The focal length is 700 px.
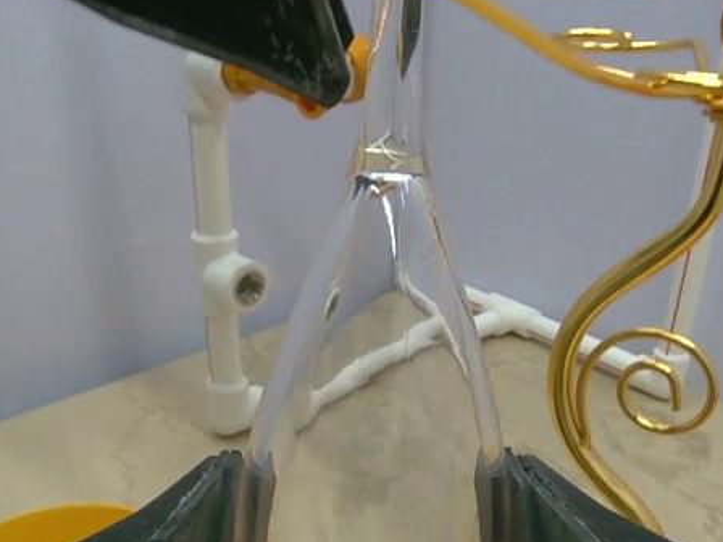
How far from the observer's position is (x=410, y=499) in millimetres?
112

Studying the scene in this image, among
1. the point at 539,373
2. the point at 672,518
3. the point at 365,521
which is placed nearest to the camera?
the point at 365,521

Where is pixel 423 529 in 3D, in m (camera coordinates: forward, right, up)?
(0.112, 0.010, -0.042)

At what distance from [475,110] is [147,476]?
527 millimetres

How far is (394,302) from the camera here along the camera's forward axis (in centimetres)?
11.6

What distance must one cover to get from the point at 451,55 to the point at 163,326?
44.0 cm

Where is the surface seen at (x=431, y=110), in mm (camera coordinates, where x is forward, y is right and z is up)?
(853, 85, 191)

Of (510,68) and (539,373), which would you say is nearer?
(539,373)

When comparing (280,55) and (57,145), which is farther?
(57,145)

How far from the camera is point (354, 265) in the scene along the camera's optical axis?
11.6cm

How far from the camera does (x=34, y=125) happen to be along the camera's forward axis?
1.928 feet

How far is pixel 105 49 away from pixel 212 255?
9.08 inches

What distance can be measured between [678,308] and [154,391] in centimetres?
48.7

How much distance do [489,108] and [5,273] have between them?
1.698 ft

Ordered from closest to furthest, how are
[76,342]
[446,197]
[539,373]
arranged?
[76,342] → [539,373] → [446,197]

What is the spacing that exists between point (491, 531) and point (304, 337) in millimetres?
46

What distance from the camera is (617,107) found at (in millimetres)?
687

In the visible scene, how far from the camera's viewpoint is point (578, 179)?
730mm

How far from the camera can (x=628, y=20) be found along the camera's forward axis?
0.67 metres

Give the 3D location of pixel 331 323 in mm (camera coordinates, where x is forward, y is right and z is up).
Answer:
(115, -5, -9)

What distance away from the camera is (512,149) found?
2.566 feet

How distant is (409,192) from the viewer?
116 mm

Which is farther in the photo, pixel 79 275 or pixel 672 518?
pixel 79 275
